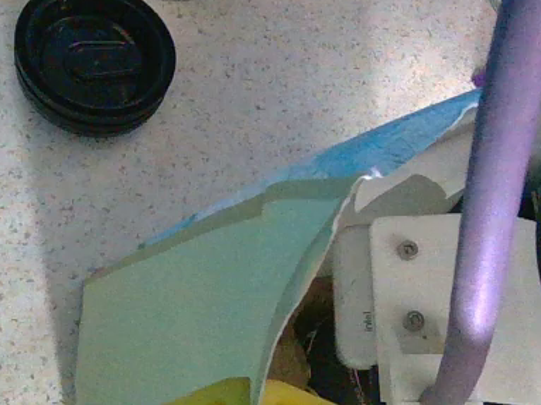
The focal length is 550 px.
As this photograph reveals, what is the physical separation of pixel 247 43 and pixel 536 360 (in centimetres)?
31.5

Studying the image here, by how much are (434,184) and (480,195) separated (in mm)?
109

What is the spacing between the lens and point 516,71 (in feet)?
0.223

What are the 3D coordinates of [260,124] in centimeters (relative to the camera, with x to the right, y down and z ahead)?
(-0.7, -5.5, 39.1)

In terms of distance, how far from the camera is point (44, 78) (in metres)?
0.294

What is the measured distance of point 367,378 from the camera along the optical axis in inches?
6.31

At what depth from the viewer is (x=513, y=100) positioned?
0.070 m

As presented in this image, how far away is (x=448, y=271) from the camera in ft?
0.509

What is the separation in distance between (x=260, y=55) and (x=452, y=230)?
278mm

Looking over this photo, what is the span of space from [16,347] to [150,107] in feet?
0.504

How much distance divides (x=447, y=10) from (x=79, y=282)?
39.5cm

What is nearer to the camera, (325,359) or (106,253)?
(325,359)

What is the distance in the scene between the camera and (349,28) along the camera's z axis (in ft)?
1.471

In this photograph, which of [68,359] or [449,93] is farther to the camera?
[449,93]

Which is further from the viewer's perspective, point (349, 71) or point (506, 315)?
point (349, 71)

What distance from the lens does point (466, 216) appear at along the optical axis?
79mm

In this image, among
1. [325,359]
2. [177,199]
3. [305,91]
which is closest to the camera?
[325,359]

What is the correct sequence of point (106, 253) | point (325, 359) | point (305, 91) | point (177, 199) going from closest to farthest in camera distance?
point (325, 359)
point (106, 253)
point (177, 199)
point (305, 91)

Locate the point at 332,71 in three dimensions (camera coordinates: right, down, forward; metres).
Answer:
(0.048, -0.102, 0.430)

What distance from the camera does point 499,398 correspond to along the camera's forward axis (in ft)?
0.472

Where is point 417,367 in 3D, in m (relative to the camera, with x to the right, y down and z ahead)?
(0.037, 0.042, 0.140)

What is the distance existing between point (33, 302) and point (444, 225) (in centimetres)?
23.5

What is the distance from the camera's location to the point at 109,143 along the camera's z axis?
34.1cm
